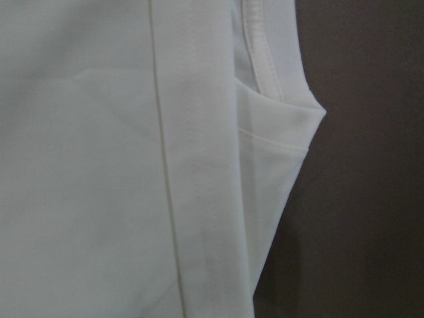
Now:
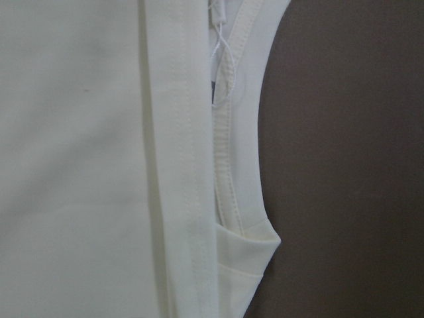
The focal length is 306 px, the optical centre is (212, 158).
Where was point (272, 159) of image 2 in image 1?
[311, 26]
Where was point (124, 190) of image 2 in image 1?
[152, 53]
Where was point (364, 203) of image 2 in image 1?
[411, 76]
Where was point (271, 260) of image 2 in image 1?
[315, 135]
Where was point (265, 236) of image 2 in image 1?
[308, 107]
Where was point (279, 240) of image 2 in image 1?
[324, 111]
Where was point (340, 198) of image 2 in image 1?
[386, 70]
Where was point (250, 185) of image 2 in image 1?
[289, 51]
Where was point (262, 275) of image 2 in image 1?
[307, 148]
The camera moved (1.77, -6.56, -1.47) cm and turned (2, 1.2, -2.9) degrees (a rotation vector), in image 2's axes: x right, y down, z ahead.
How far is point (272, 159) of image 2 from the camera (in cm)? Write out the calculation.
Match in image 1: (311, 26)
Lens distortion: small
With the camera's turn undone = (311, 26) rotated by (-2, -1.2, 2.9) degrees = (309, 44)
Parallax in y = 44 − 159 = -115 px
Pixels from centre = 44 − 158 = -114 px
Depth = (focal length × move down − pixels from centre × move ahead) ÷ parallax = (306 × (-6.56) − (-114) × (-1.47)) ÷ (-115) = (-2007.36 − 167.58) ÷ (-115) = -2174.94 ÷ (-115) = 18.9 cm
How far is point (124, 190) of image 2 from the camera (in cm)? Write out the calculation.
Match in image 1: (152, 53)
Lens distortion: small
With the camera's turn undone = (152, 53) rotated by (-2, -1.2, 2.9) degrees = (151, 61)
Parallax in y = 61 − 190 = -129 px
Pixels from centre = 61 − 158 = -97 px
Depth = (focal length × move down − pixels from centre × move ahead) ÷ parallax = (306 × (-6.56) − (-97) × (-1.47)) ÷ (-129) = (-2007.36 − 142.59) ÷ (-129) = -2149.95 ÷ (-129) = 16.7 cm
